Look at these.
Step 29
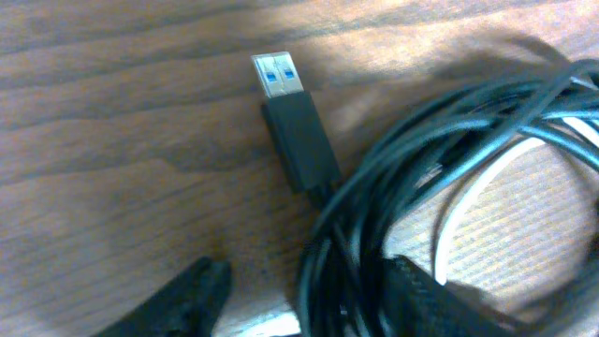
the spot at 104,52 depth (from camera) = 0.089 m
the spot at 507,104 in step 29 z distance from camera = 0.095 m
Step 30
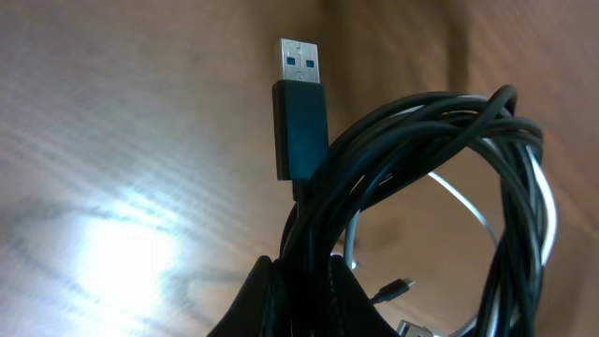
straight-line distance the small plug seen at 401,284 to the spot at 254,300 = 0.250 m
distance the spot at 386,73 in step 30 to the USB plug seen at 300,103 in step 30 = 0.144 m
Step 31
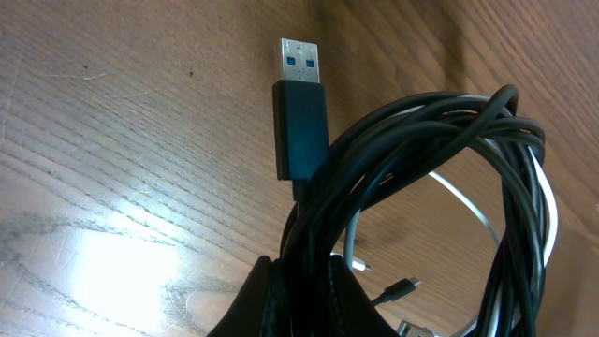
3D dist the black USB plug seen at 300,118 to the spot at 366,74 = 0.142 m
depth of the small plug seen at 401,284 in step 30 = 0.282 m
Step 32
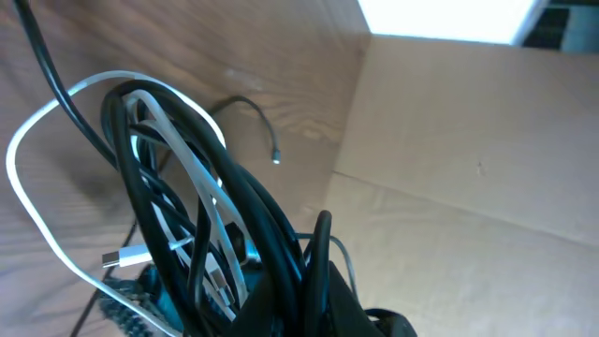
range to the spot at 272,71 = 0.491 m
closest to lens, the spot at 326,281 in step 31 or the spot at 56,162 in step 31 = the spot at 326,281 in step 31
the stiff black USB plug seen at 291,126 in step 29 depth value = 0.089 m
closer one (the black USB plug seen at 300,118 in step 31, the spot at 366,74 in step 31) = the black USB plug seen at 300,118 in step 31
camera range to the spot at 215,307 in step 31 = 0.238 m
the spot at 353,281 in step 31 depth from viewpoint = 0.078 m
